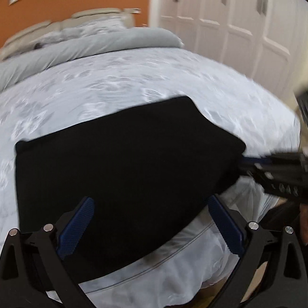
[INFO] pixel (231, 237) z-depth: 6.7 centimetres
[INFO] camera distance pixel (179, 93) minus pixel (222, 169): 18.6 centimetres
[INFO] 3D distance between pixel (222, 169) and the butterfly bedspread seen at (126, 76): 41.9 centimetres
